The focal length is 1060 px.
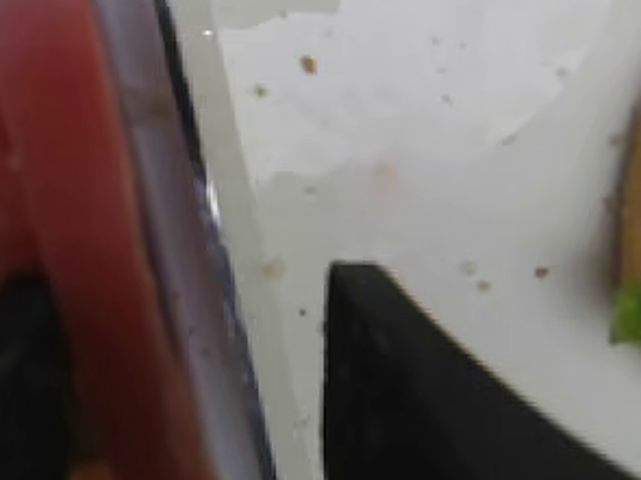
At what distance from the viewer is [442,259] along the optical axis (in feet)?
0.65

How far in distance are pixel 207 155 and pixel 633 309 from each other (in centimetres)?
7.6

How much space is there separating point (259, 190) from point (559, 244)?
0.06 m

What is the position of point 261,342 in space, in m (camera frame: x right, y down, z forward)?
(-0.011, 0.018, 0.195)

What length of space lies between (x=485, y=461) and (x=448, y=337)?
2.2 cm

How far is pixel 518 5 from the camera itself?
0.591ft

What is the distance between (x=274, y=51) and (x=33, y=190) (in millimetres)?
74

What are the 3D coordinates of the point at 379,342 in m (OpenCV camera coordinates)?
(0.005, 0.009, 0.099)

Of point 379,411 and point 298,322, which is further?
point 298,322

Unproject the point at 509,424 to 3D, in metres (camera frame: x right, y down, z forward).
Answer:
(0.014, 0.014, 0.087)

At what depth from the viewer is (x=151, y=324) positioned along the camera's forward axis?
11.3 centimetres

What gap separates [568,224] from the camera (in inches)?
7.91

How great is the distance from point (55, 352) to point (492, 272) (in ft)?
0.36

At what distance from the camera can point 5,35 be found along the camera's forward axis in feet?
0.35

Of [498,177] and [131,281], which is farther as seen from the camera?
[498,177]

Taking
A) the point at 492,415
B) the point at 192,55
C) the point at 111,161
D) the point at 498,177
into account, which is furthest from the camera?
the point at 498,177

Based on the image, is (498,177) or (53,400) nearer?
(53,400)

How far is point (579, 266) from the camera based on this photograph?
20.5cm

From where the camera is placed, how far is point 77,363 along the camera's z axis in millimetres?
113

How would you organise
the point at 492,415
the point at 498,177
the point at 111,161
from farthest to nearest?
1. the point at 498,177
2. the point at 111,161
3. the point at 492,415

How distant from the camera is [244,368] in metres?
0.20

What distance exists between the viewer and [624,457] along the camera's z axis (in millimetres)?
227

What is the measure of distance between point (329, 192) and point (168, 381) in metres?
0.08
